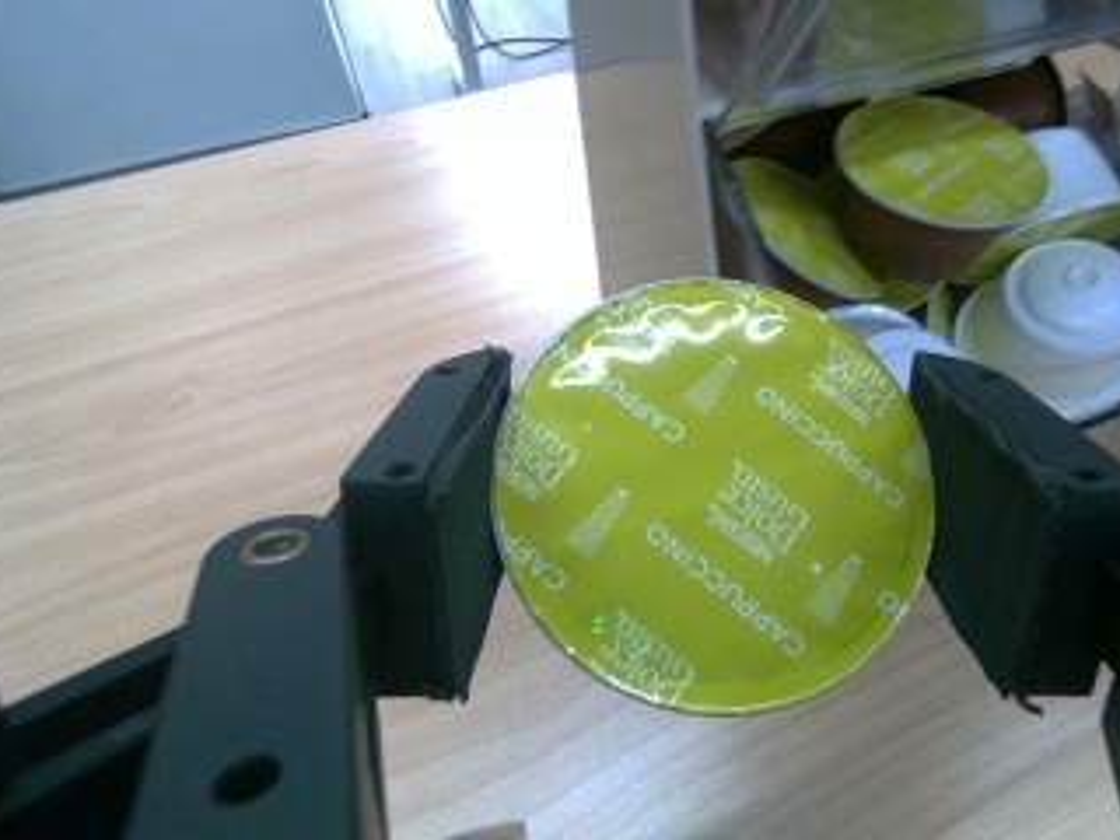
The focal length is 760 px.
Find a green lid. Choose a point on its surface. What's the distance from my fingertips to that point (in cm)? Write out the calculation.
Where the fingertips would meet: at (695, 387), depth ~ 10.8 cm
Green lid: at (715, 495), depth ~ 8.0 cm
Forward = object depth - fingertip depth = 8.0 - 10.8 = -2.8 cm
Right of the fingertips ~ 0.1 cm
Down from the fingertips ~ 1.3 cm
Straight-line distance = sqrt(forward**2 + right**2 + down**2) = sqrt((-2.8)**2 + 0.1**2 + 1.3**2) = 3.1 cm
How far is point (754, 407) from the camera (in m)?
0.083
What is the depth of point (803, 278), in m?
0.185
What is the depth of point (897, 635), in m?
0.216
